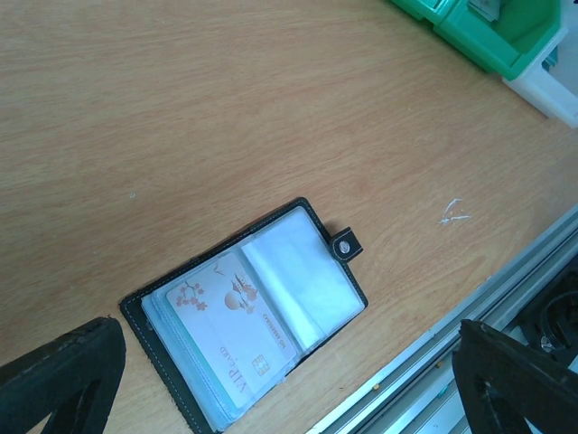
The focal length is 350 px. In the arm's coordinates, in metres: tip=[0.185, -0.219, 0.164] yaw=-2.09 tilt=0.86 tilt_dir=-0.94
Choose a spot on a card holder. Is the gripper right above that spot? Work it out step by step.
Card holder: at (226, 325)
Where the gripper would land: (190, 331)
Error right in the picture: about 0.023 m
Error up in the picture: about 0.004 m
Picture right, in the arm's axes = (cos(yaw), sin(yaw)) = (cos(-2.09), sin(-2.09)) = (-0.496, -0.868)
Picture up, in the arm's axes = (-sin(yaw), cos(yaw)) = (0.868, -0.496)
Move = error right * picture right + error up * picture up = 0.023 * (-0.496, -0.868) + 0.004 * (0.868, -0.496) = (-0.008, -0.022) m
New position = tip + move = (0.185, -0.219) + (-0.008, -0.022) = (0.177, -0.241) m
Distance to move = sqrt((-0.008)^2 + (-0.022)^2) = 0.023 m
Lined up (within 0.02 m)? 0.023 >= 0.02, so no
